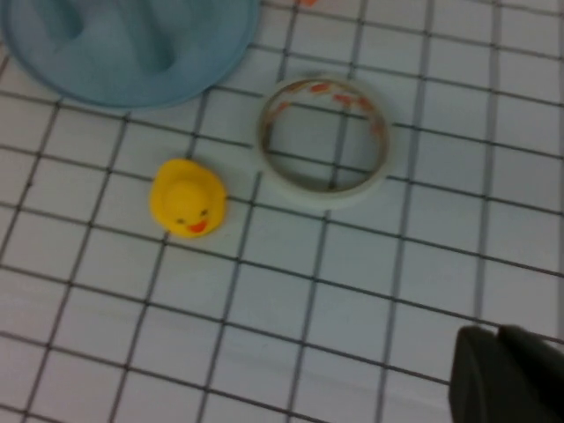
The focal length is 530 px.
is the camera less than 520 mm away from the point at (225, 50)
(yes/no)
Yes.
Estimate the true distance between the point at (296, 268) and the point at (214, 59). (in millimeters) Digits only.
163
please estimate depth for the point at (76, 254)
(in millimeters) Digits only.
334
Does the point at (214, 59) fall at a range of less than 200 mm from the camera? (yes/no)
No.
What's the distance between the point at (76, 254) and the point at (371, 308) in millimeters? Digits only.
185
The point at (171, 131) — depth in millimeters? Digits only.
363
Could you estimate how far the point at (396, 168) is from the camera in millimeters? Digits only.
354
